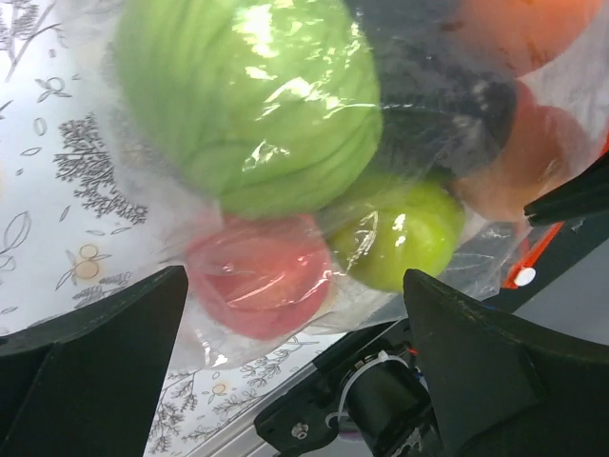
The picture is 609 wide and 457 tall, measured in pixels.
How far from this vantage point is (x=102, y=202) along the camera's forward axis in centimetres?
18.7

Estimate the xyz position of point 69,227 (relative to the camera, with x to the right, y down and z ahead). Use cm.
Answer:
(-11.4, -0.2, 18.6)

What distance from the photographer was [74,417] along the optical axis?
0.252 feet

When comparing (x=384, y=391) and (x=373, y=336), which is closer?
(x=384, y=391)

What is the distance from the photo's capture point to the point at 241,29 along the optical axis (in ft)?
0.401

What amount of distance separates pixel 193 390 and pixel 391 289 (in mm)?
158

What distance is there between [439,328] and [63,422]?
9.8 centimetres

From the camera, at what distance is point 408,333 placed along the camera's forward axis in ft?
1.049

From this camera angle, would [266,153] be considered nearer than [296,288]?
Yes

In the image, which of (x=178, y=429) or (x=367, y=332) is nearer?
(x=178, y=429)

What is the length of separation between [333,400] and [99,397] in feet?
0.869

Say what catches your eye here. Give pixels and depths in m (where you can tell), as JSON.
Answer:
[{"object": "orange", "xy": [533, 143]}, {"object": "yellow-green pear", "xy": [400, 233], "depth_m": 0.187}, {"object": "green apple", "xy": [249, 100], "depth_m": 0.131}]

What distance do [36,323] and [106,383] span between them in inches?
5.77

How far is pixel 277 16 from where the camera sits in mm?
124

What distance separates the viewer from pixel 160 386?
0.124 m

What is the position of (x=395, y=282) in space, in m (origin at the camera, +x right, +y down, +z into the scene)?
(0.052, 0.026, 0.197)

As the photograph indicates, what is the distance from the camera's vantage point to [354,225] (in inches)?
7.43

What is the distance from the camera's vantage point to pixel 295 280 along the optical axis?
0.170 metres
